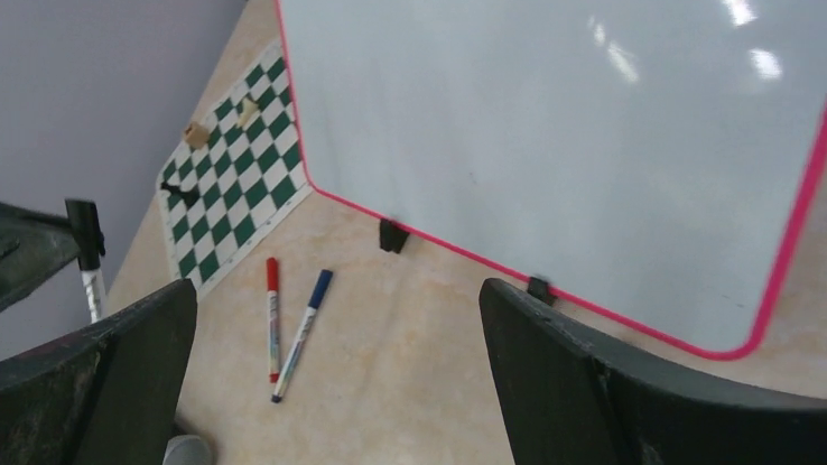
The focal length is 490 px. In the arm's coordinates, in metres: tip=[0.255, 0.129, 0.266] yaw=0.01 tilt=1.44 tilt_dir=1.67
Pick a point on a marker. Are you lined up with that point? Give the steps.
Marker: pixel (326, 273)
Where the gripper would land if lowered vertically: (568, 409)
Offset right in the picture: about -0.205 m
Offset up in the picture: about 0.154 m
Picture right, in the arm's axes = (cos(yaw), sin(yaw)) = (cos(0.01), sin(0.01)) = (1.000, 0.010)
Picture up, in the arm's axes = (-sin(yaw), cos(yaw)) = (-0.010, 1.000)
Move = offset right * picture right + offset up * picture up = -0.205 * (1.000, 0.010) + 0.154 * (-0.010, 1.000) = (-0.207, 0.152) m
Target = tip + move = (0.255, 0.129) + (-0.207, 0.152) = (0.048, 0.281) m
Distance to move = sqrt((-0.207)^2 + 0.152^2) = 0.257 m
Lined up (within 0.02 m)? 0.257 >= 0.02, so no
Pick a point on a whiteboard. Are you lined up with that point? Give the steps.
Whiteboard: pixel (560, 100)
Where the gripper would land if lowered vertically: (568, 409)
Offset right in the picture: about 0.063 m
Offset up in the picture: about 0.144 m
Picture right, in the arm's axes = (cos(yaw), sin(yaw)) = (cos(0.01), sin(0.01)) = (1.000, 0.010)
Picture up, in the arm's axes = (-sin(yaw), cos(yaw)) = (-0.010, 1.000)
Move = offset right * picture right + offset up * picture up = 0.063 * (1.000, 0.010) + 0.144 * (-0.010, 1.000) = (0.062, 0.145) m
Target = tip + move = (0.255, 0.129) + (0.062, 0.145) = (0.317, 0.274) m
Distance to move = sqrt(0.062^2 + 0.145^2) = 0.158 m
Lined up (within 0.02 m)? 0.158 >= 0.02, so no
